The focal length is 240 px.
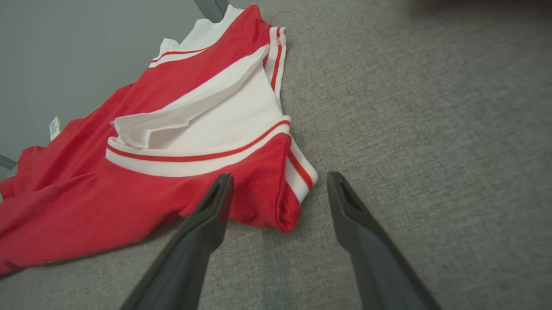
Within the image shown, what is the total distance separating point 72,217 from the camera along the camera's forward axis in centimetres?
17.5

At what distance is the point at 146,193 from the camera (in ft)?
0.51

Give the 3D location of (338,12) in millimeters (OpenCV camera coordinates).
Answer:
(49, -110, 194)

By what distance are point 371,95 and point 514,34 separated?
0.07 m

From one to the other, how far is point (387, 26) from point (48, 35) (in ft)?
2.40

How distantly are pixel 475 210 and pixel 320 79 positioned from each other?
10.9 cm

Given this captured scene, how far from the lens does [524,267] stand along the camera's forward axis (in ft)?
0.23

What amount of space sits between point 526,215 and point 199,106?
18.8 centimetres

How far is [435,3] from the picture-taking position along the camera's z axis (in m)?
0.15

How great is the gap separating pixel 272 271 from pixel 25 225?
0.787 feet

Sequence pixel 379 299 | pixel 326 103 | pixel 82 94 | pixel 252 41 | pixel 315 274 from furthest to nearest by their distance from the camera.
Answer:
pixel 82 94, pixel 252 41, pixel 326 103, pixel 315 274, pixel 379 299

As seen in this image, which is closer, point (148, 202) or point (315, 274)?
point (315, 274)

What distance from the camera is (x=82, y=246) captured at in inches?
6.22

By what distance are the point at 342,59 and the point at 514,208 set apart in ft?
0.39

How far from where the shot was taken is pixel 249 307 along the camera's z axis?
0.10 m

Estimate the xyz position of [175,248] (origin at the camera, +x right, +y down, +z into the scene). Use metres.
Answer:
(-0.031, 0.029, 0.069)

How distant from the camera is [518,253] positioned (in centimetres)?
7.4

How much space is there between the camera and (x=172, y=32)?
23.13 inches

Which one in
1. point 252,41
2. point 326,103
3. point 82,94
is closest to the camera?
point 326,103

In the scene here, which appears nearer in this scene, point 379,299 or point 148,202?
point 379,299

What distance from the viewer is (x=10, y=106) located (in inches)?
24.67

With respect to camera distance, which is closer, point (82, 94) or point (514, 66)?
point (514, 66)

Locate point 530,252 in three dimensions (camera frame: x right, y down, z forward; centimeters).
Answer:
(8.5, 3.2, 7.3)
